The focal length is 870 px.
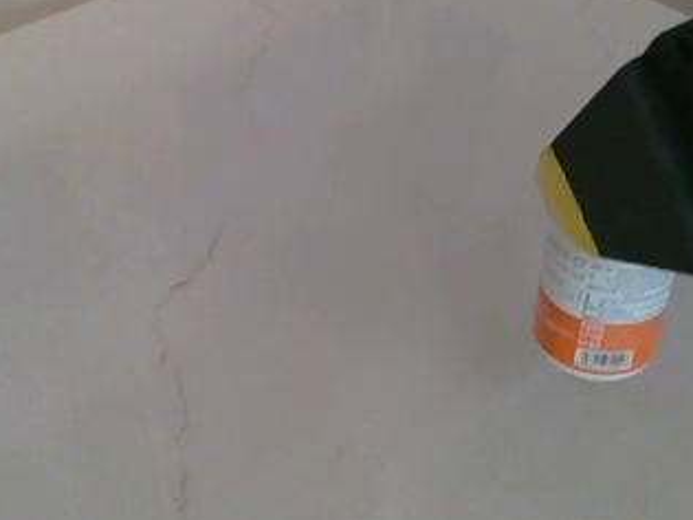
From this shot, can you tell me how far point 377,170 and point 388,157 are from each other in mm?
14

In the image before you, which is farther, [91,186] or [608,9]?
[608,9]

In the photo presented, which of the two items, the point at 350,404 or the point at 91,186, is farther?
the point at 91,186

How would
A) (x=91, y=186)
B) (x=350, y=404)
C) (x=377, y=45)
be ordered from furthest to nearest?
(x=377, y=45) → (x=91, y=186) → (x=350, y=404)

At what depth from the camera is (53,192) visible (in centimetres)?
42.0

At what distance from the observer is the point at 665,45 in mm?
217

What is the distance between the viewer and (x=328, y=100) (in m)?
0.504

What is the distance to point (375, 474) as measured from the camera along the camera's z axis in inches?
13.32

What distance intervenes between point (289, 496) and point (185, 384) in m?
0.064

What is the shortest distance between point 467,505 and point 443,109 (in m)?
0.255

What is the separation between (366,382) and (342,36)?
0.270 metres

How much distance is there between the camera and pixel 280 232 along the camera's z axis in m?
0.424

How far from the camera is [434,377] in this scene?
14.74 inches

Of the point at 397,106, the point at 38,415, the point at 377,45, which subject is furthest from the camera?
the point at 377,45

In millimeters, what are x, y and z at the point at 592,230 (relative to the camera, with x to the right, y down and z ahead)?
(70, -9, 252)

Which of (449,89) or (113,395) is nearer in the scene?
(113,395)

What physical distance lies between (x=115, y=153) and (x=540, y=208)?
0.226 metres

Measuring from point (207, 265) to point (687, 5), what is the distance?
48.1 cm

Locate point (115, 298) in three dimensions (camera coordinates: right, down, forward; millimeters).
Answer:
(-102, 17, 381)

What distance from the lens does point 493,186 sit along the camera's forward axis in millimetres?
470

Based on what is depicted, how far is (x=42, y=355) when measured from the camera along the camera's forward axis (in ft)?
1.162

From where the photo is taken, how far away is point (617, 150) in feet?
0.767

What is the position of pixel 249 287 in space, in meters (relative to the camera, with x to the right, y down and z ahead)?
(-0.044, 0.012, 0.396)
